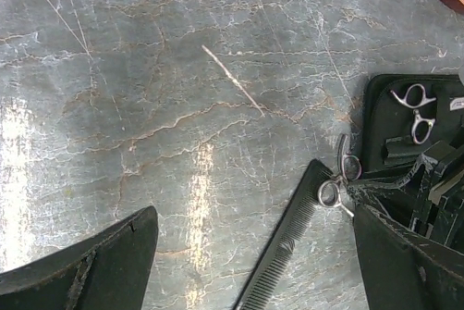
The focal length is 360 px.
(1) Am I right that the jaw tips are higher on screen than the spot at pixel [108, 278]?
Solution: Yes.
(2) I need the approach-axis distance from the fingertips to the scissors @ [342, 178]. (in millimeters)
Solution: Looks like 122 mm.
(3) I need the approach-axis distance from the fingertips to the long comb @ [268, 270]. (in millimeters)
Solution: Looks like 50 mm.
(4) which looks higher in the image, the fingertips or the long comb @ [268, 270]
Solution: In the image, the fingertips appear higher than the long comb @ [268, 270].
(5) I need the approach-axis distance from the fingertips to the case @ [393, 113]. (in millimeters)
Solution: Looks like 169 mm.
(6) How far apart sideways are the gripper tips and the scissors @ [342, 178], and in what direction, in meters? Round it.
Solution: 0.08 m to the right, roughly.
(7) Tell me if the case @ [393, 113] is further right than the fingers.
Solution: yes
